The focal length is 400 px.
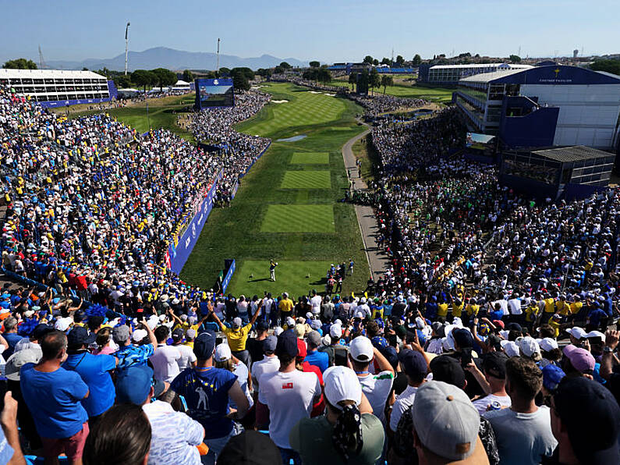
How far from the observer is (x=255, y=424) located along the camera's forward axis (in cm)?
484

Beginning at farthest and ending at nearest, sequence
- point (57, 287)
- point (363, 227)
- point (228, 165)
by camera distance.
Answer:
point (228, 165) > point (363, 227) > point (57, 287)

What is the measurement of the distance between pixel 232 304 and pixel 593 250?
16320mm

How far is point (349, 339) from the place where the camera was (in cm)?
970

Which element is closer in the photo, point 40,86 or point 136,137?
point 136,137

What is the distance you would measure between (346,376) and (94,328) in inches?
230

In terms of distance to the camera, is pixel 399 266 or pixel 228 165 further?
pixel 228 165

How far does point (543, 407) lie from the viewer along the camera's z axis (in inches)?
146

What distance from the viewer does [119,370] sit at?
5.68 m

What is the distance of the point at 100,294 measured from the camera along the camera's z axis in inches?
589

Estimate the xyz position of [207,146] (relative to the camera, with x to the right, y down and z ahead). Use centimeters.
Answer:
(-1252, -1056, 4872)

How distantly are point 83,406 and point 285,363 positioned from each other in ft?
8.01

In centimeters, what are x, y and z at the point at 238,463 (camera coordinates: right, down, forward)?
(-45, 144, 247)

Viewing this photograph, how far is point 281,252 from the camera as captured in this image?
25.7 metres

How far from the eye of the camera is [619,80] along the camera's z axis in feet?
114

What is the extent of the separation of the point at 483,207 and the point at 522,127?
548 inches

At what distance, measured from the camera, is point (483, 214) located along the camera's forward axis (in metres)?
27.6

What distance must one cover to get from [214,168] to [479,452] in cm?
3875

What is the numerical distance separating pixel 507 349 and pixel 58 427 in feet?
20.0

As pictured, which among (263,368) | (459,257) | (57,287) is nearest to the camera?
(263,368)

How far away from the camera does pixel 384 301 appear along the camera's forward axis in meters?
15.8

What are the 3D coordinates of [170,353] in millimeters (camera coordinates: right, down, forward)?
(-2057, 1776, 5859)

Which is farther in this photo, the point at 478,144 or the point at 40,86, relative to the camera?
the point at 40,86
